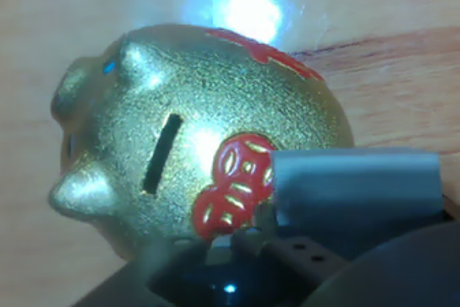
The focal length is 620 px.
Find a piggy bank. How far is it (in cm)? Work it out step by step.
Location: (178, 109)
Opposite edges: (49, 202), (305, 67)
Size in pixels = √((305 - 49)² + (202 - 67)²) = 289 px
Real size ≈ 13.5 cm
Distance from the camera = focal length · real size / size in pixels = 620 · 13.5 / 289 = 29.0 cm
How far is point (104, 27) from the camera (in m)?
0.39
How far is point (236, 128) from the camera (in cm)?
26.8
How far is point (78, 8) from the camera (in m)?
0.39
